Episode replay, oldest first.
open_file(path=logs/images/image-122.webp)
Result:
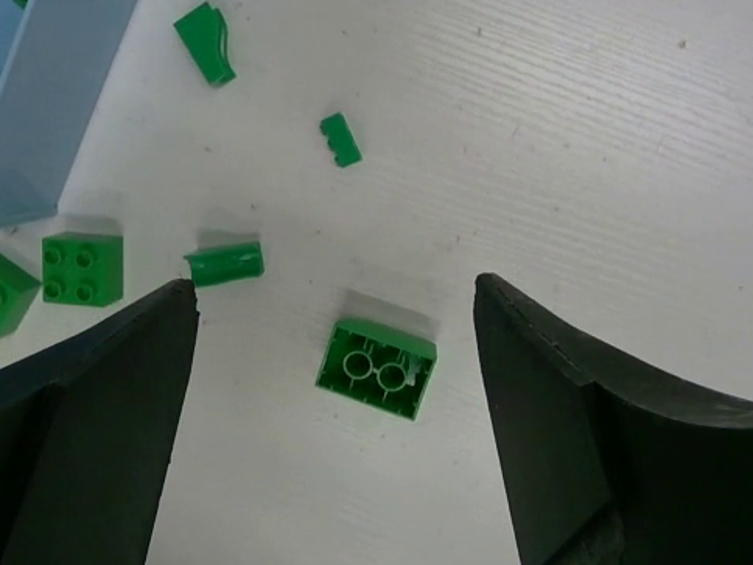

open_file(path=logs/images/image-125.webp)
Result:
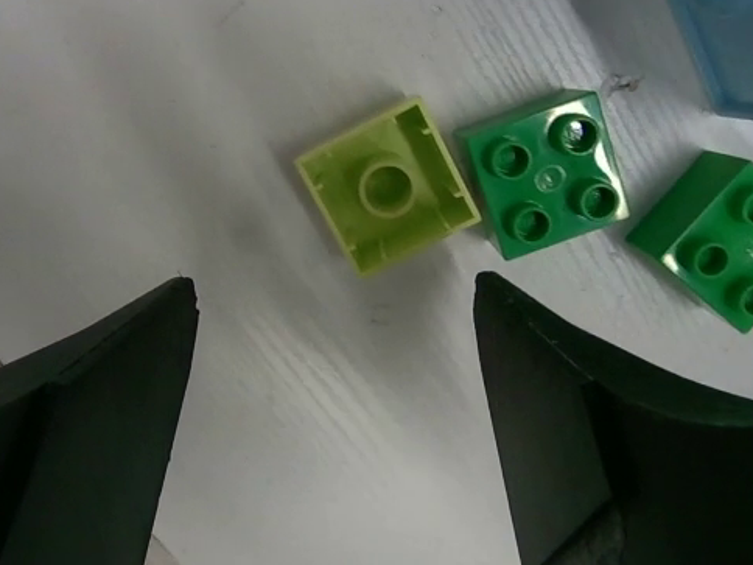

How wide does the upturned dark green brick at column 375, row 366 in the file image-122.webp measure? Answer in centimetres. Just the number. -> 4.7
